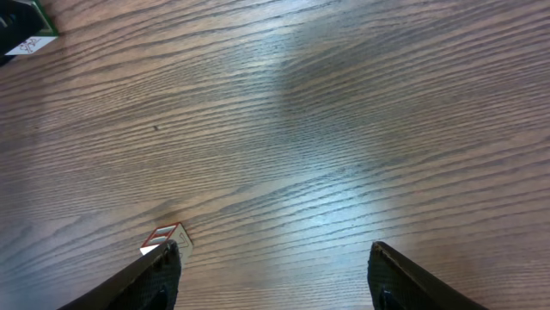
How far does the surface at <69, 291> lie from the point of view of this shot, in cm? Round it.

34 cm

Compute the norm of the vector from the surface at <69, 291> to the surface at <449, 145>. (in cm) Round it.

44 cm

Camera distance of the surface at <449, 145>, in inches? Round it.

8 in

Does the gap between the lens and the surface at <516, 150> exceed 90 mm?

yes

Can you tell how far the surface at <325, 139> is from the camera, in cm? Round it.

22 cm

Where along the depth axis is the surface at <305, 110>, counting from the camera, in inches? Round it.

8 in

